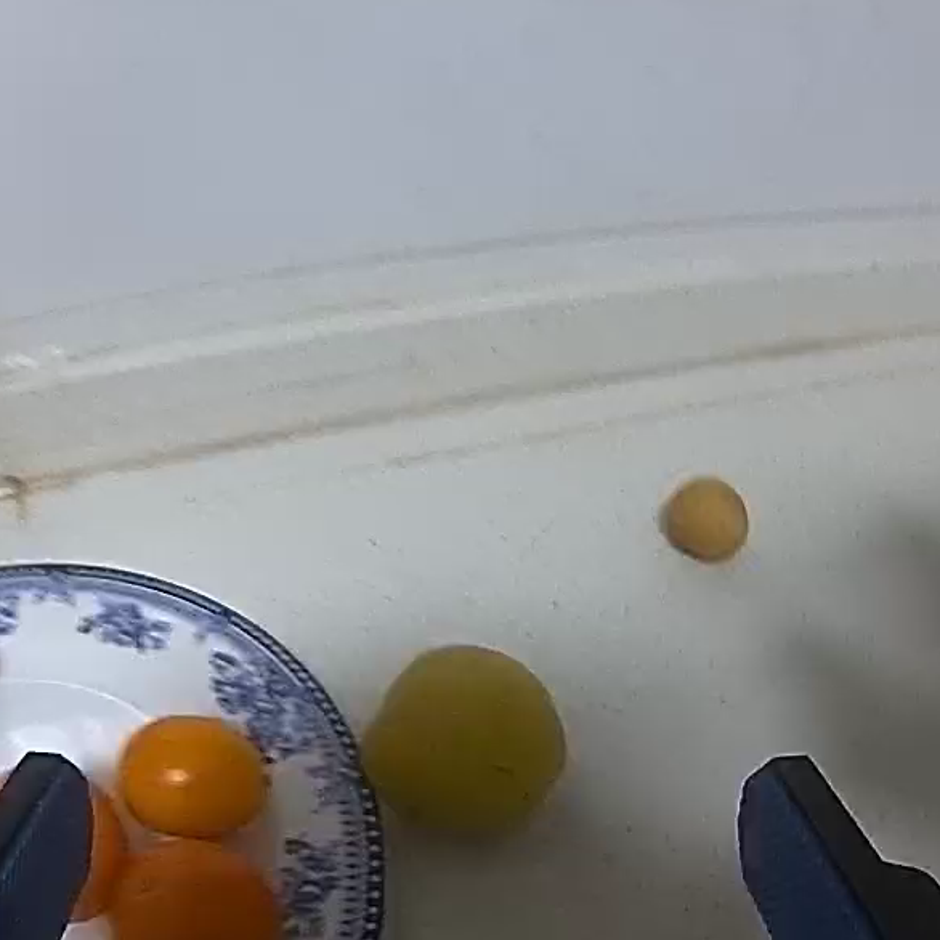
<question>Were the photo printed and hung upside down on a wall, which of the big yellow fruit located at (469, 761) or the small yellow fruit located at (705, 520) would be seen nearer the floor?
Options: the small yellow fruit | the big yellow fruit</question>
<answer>the small yellow fruit</answer>
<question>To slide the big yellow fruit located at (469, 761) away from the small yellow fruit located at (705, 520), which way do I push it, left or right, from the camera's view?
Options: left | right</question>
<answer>left</answer>
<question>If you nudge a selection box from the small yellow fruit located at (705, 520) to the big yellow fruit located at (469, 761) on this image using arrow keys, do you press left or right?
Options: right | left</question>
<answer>left</answer>
